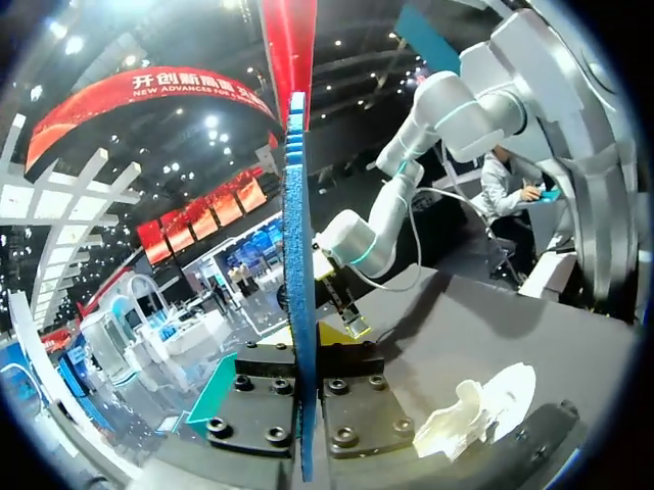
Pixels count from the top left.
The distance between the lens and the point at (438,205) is 2.4m.
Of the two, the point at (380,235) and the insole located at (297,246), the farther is the point at (380,235).
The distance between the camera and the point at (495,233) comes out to 1.3m.
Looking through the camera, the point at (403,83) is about 4.7m away.
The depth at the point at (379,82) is 4.6m.
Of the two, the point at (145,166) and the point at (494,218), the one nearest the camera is the point at (494,218).
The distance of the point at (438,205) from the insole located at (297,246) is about 2.8m.
